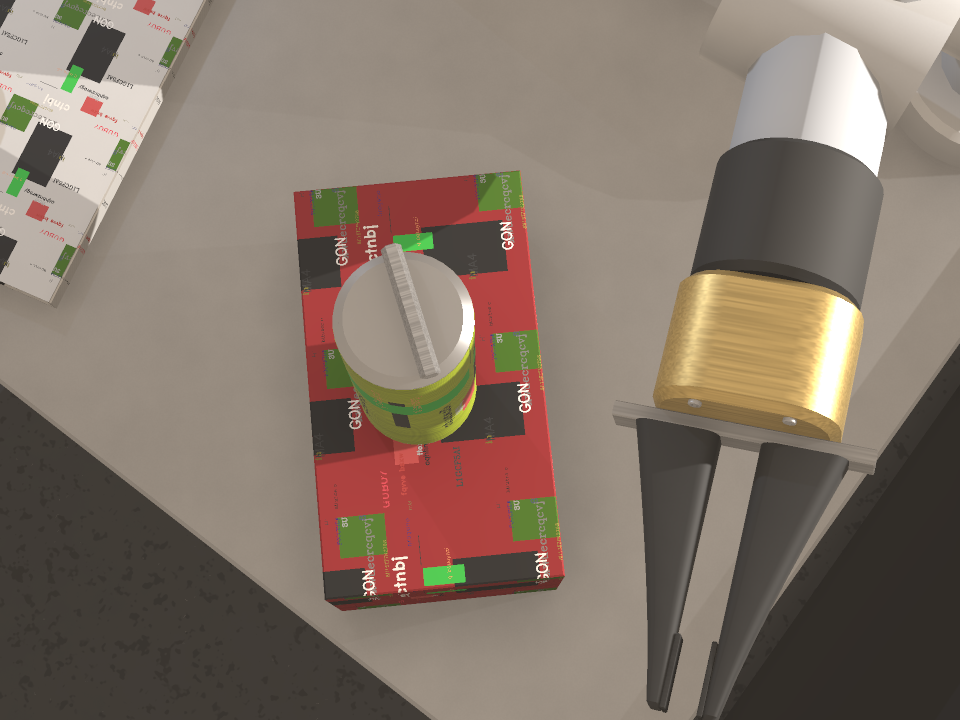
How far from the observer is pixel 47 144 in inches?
32.08

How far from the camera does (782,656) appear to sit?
1431 mm

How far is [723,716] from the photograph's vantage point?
1500 millimetres

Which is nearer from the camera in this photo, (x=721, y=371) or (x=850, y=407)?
(x=721, y=371)

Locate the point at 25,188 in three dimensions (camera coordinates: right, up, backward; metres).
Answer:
(-0.236, 0.089, -0.810)

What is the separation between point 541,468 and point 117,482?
0.94 meters

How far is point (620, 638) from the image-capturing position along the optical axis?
0.77 meters

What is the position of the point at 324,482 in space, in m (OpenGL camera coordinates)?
(-0.070, -0.055, -0.700)

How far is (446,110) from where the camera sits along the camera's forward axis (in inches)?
32.71

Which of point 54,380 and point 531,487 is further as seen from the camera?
point 54,380

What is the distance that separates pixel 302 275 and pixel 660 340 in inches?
7.70

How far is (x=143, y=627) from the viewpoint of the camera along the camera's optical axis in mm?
1520

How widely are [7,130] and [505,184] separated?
276 millimetres

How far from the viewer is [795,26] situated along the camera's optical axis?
59.6 cm

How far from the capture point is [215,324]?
806mm

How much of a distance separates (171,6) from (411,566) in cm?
34.0

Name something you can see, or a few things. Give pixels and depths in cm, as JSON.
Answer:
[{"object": "can", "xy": [391, 354], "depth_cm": 57.5}]

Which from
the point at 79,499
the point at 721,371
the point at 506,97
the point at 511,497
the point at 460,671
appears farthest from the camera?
the point at 79,499
